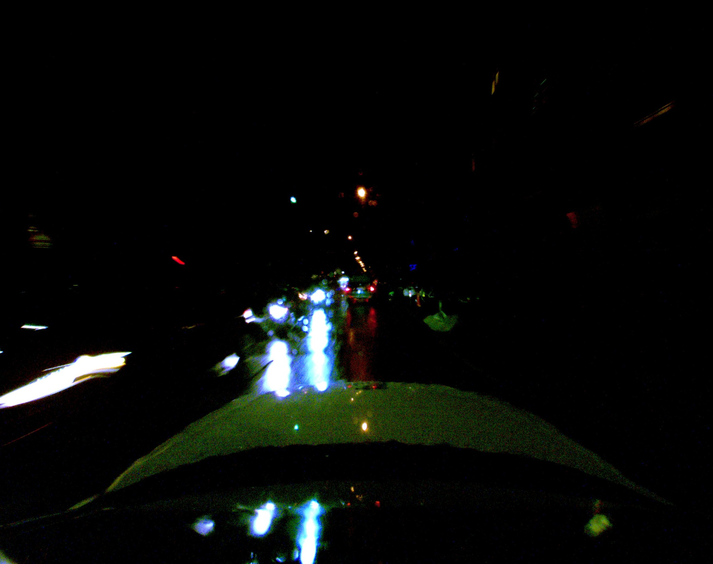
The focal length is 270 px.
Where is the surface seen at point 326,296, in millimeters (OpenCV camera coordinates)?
(-1984, 930, 15308)

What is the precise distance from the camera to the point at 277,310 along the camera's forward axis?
779cm

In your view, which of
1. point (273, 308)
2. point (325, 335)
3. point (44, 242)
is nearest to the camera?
point (325, 335)

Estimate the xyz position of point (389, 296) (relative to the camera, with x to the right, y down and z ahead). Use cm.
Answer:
(173, 99, 1673)

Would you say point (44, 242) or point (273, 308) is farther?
point (44, 242)

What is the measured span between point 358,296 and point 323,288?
281cm

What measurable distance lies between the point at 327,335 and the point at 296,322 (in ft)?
6.58

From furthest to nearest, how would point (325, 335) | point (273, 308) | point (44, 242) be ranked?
point (44, 242), point (273, 308), point (325, 335)

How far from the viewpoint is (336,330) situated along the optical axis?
7408 mm

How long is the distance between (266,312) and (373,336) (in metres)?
3.16

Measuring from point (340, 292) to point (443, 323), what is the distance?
9538 millimetres

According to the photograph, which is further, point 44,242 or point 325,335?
point 44,242

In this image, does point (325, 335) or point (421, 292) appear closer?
point (325, 335)

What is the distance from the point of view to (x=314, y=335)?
271 inches

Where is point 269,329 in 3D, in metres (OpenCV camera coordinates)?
(-2.61, 1.37, 7.54)

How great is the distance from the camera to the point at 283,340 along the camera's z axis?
6436mm

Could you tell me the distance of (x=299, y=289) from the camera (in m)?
9.25

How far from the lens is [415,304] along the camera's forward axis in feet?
42.9

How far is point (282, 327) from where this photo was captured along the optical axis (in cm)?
785

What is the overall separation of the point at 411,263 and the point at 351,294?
3325cm

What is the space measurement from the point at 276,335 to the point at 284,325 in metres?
1.15

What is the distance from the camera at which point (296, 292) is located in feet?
29.6

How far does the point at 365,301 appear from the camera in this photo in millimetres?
16641
